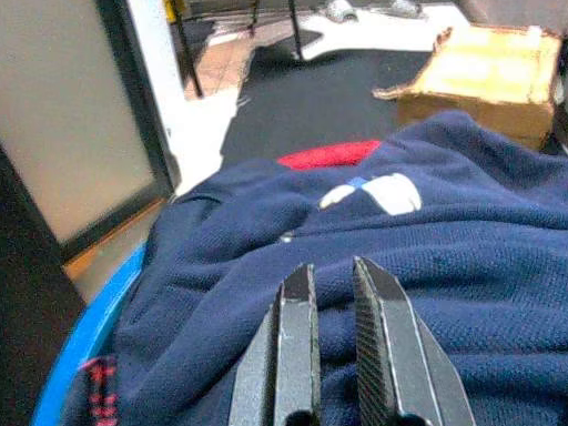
Of pixel (x=403, y=141) and pixel (x=56, y=409), the one sitting further away is pixel (x=403, y=141).
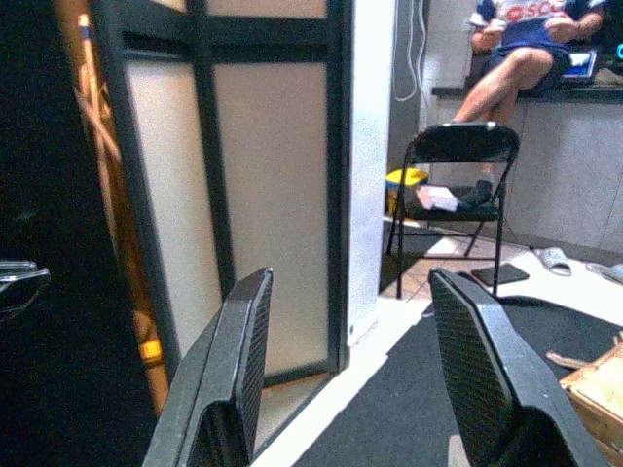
Of pixel (x=193, y=107) and pixel (x=341, y=182), the one sitting further away is pixel (x=341, y=182).
